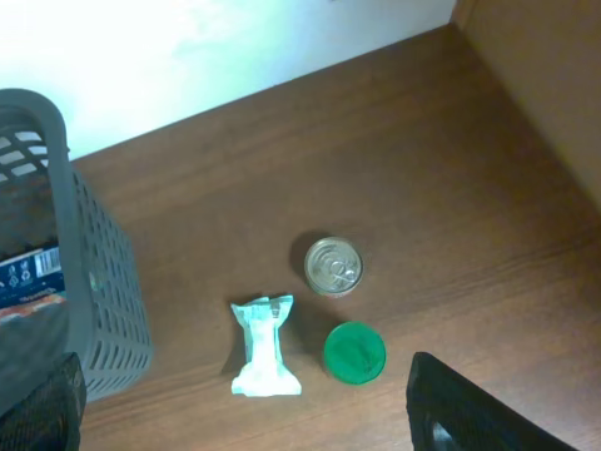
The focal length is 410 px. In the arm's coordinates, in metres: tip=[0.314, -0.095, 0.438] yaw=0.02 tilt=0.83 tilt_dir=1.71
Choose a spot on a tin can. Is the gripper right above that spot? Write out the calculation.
Tin can: pixel (333, 262)
Spot straight below the gripper: (292, 390)
Error right in the image: about 0.058 m
Error up in the image: about 0.156 m
Image right, in the arm's axes = (cos(yaw), sin(yaw)) = (cos(0.02), sin(0.02)) = (1.000, 0.020)
Image up, in the arm's axes = (-sin(yaw), cos(yaw)) = (-0.020, 1.000)
Move = error right * image right + error up * image up = 0.058 * (1.000, 0.020) + 0.156 * (-0.020, 1.000) = (0.055, 0.157) m
Goal = tip + move = (0.314, -0.095) + (0.055, 0.157) = (0.369, 0.062) m
Length of the move = sqrt(0.055^2 + 0.157^2) = 0.166 m
Lined up (within 0.02 m)? 0.166 >= 0.02, so no
